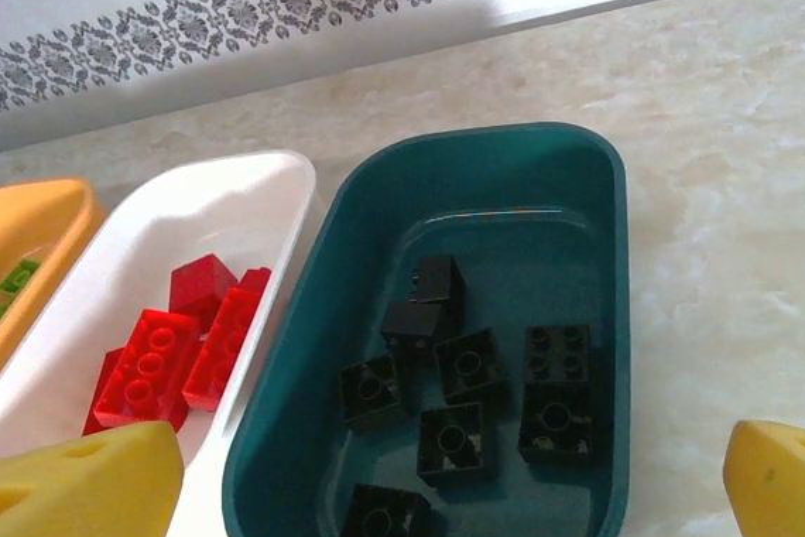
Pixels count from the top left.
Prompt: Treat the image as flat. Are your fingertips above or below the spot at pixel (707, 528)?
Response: Above.

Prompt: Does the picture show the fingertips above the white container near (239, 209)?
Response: No.

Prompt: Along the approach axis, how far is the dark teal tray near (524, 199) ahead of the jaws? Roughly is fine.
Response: 26 cm.

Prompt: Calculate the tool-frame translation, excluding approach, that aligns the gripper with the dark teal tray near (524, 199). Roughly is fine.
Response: 5 cm to the right and 6 cm down.

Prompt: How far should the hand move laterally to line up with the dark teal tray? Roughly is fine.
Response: 5 cm to the right.

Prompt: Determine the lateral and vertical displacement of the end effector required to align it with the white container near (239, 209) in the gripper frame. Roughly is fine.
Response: 16 cm to the left and 9 cm down.

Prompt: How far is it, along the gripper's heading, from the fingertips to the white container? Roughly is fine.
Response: 32 cm.

